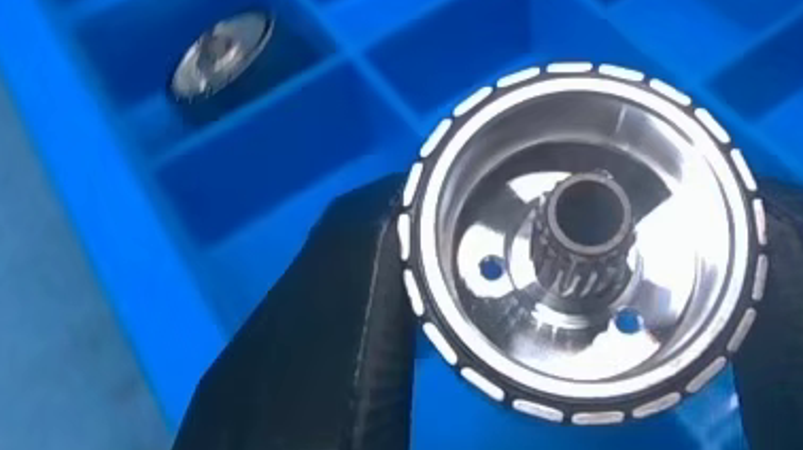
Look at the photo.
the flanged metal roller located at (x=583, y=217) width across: 36 mm.
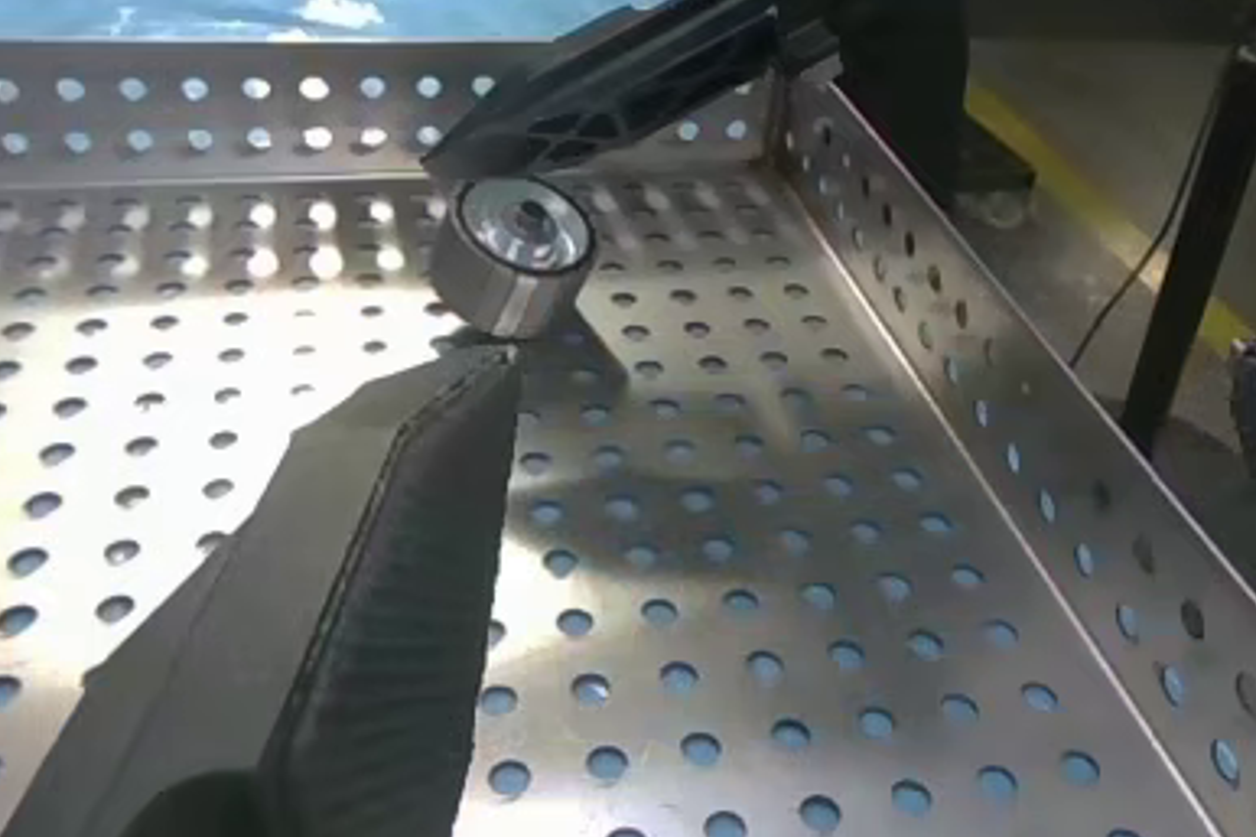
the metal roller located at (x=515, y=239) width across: 31 mm.
